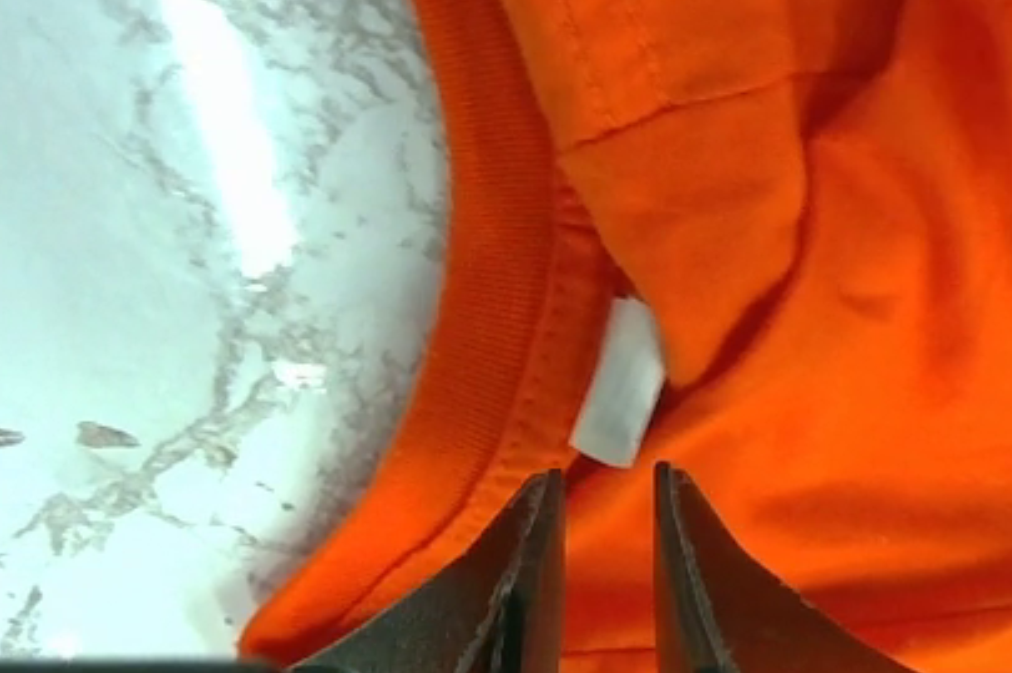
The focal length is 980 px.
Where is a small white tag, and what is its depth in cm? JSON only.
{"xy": [631, 375], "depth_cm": 15.0}
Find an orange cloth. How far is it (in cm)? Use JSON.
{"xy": [963, 95], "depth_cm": 14.4}
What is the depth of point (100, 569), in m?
0.18
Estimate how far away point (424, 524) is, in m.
0.17
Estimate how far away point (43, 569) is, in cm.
17.6
